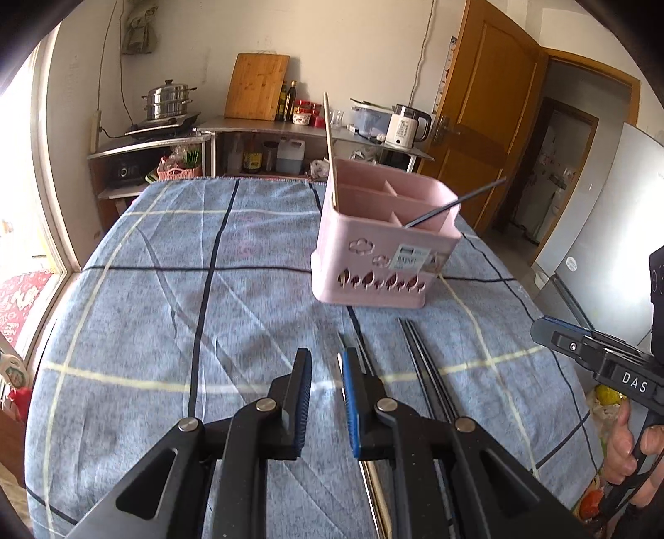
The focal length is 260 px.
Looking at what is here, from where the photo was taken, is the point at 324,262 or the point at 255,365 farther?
the point at 324,262

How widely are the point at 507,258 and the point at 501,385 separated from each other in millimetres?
2630

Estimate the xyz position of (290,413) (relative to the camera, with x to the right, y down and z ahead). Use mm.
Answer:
(-12, 39, 74)

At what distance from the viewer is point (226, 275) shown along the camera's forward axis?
0.943ft

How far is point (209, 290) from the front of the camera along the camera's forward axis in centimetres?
26.7

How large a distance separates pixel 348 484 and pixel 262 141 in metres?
1.56

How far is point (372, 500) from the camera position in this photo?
0.15 meters

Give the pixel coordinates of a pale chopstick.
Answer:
(339,365)

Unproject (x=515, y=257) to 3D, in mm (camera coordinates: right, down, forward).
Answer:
(2105, -369, 2305)

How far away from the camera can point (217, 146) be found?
1003 millimetres

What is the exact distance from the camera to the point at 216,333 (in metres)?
0.23

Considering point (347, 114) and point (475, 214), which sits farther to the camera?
point (475, 214)

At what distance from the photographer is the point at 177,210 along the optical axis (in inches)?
14.79

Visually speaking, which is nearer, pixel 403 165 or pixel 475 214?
pixel 403 165

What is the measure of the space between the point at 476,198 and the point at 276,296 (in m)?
1.76

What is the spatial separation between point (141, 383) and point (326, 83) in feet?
5.44

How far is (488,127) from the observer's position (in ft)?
3.63

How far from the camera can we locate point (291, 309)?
0.27m
